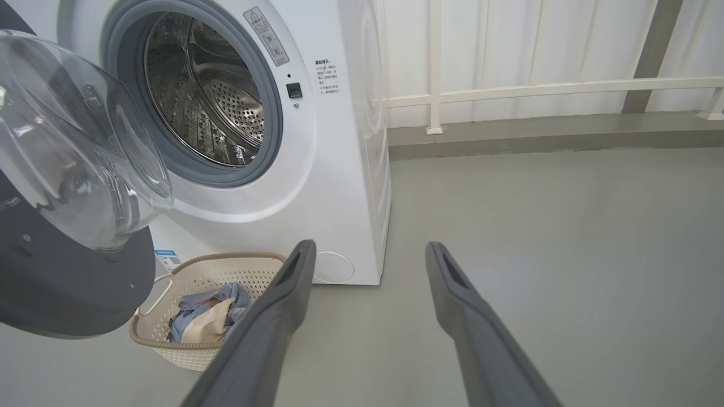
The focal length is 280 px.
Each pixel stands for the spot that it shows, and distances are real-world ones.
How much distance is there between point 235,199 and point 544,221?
81.9 cm

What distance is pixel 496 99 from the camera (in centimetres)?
129.7

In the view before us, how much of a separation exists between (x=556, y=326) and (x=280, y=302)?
2.110 feet

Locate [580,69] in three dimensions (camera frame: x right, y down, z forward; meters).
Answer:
(0.887, -0.525, 1.087)

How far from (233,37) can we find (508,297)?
0.704m

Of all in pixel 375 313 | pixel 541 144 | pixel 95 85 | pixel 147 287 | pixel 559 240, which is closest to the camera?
pixel 95 85

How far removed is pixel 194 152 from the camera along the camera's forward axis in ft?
1.984

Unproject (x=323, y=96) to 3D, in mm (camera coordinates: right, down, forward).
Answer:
(-55, -159, 426)

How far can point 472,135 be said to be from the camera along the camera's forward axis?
1.241m

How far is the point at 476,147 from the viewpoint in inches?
48.07

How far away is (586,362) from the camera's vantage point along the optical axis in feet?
1.524

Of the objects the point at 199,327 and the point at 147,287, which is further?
the point at 199,327

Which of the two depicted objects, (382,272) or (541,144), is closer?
(382,272)

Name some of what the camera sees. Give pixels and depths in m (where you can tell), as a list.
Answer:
- clothes (203, 310): 0.583 m
- white railing (537, 87): 1.135 m
- basket (153, 334)

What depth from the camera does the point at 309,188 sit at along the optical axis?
1.724 feet

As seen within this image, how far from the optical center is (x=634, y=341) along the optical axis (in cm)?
47.7

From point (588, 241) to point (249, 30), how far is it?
0.878 meters

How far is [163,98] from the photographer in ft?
1.977
